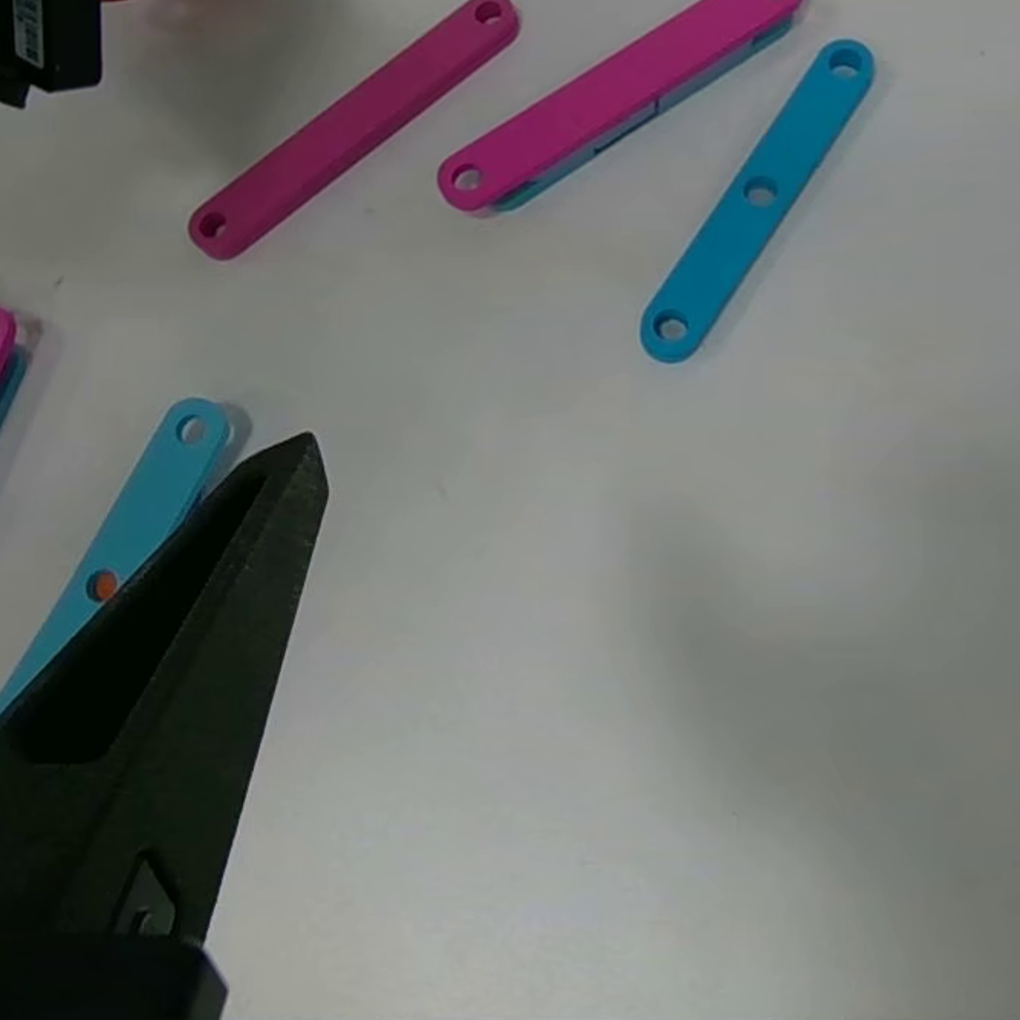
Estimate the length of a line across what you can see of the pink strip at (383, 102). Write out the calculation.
Physical size ≈ 12.8 cm
Edge pixels: (199, 246), (510, 3)
Size in the image = √((510 − 199)² + (246 − 3)²) = 395 px
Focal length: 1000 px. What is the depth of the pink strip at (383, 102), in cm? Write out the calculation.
Distance from the camera = focal length × physical size ÷ size in the image = 1000 × 12.8 ÷ 395 = 32.4 cm
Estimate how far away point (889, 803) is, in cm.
24.7
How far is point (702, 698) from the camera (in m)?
0.260
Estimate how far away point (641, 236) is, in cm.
30.1
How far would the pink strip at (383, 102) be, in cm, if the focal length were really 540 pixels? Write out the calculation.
Distance from the camera = focal length × physical size ÷ size in the image = 540 × 12.8 ÷ 395 = 17.5 cm
